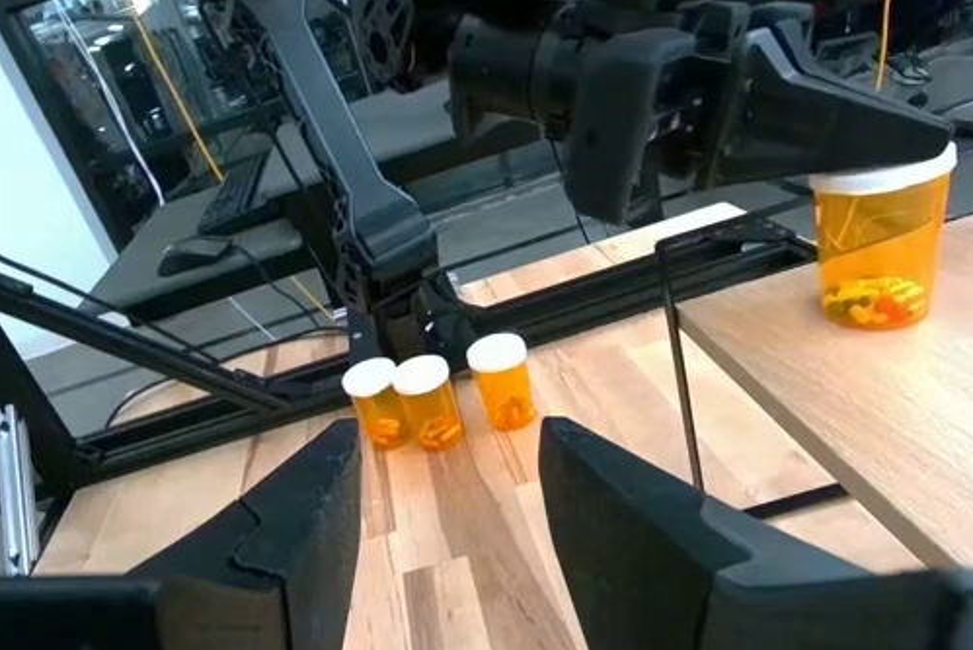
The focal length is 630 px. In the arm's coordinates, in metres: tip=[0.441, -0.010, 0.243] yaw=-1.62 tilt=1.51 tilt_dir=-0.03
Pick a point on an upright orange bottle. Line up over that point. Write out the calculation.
Upright orange bottle: pixel (882, 237)
Spot straight below the gripper: below the image
Offset right in the image ≈ 0.172 m
Offset up in the image ≈ 0.149 m
Image right, in the arm's axes = (cos(yaw), sin(yaw)) = (cos(-1.62), sin(-1.62)) = (-0.049, -0.999)
Image up, in the arm's axes = (-sin(yaw), cos(yaw)) = (0.999, -0.049)
Move = offset right × image right + offset up × image up = 0.172 × (-0.049, -0.999) + 0.149 × (0.999, -0.049) = (0.140, -0.179) m
Target = tip + move = (0.441, -0.010) + (0.140, -0.179) = (0.581, -0.189) m
Length of the move = √(0.140² + (-0.179)²) = 0.227 m
Lined up before moving (within 0.02 m)? 0.227 ≥ 0.02, so no
